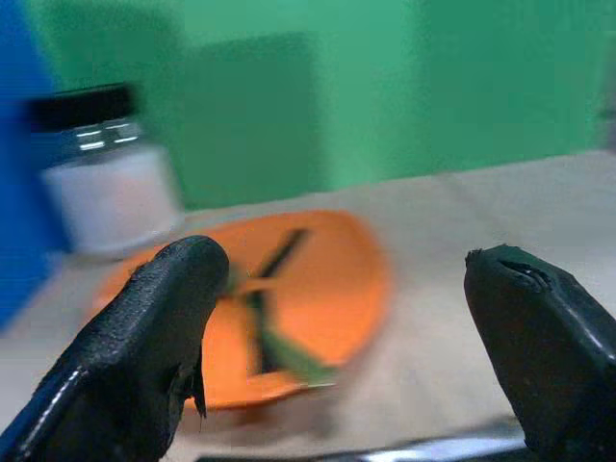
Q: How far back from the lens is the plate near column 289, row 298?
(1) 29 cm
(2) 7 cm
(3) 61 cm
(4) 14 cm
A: 1
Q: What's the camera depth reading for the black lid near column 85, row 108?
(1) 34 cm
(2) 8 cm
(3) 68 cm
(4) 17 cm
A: 1
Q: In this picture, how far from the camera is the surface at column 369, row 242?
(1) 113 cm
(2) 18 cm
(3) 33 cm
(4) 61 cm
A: 3
